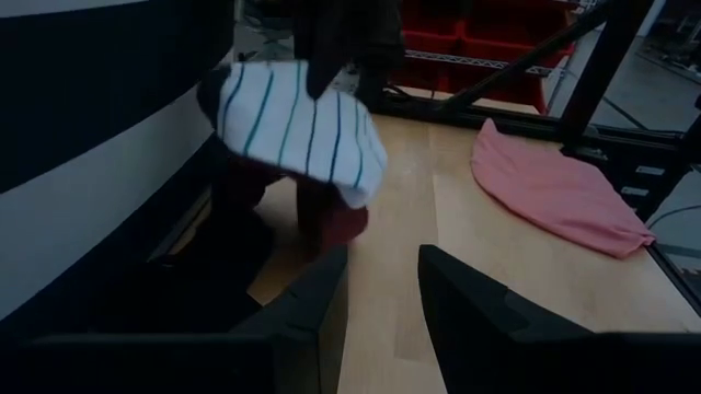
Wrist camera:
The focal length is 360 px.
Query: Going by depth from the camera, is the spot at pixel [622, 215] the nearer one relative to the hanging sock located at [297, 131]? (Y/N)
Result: N.
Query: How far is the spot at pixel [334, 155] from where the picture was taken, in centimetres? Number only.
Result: 24
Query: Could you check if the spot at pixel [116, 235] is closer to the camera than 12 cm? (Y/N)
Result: N.
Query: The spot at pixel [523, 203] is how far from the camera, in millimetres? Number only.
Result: 452
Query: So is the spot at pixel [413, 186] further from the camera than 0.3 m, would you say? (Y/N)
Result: Y.
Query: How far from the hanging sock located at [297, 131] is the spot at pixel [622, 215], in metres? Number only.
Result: 0.43
